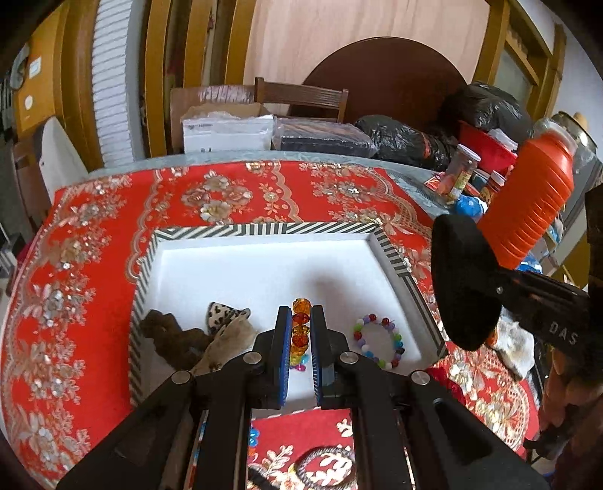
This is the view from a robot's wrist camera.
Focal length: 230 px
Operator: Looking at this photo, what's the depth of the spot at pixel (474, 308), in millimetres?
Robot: 128 mm
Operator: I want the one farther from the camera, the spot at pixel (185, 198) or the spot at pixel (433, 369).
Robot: the spot at pixel (185, 198)
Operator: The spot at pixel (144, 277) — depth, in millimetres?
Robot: 219 mm
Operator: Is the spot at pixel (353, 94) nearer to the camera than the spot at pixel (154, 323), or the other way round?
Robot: the spot at pixel (154, 323)
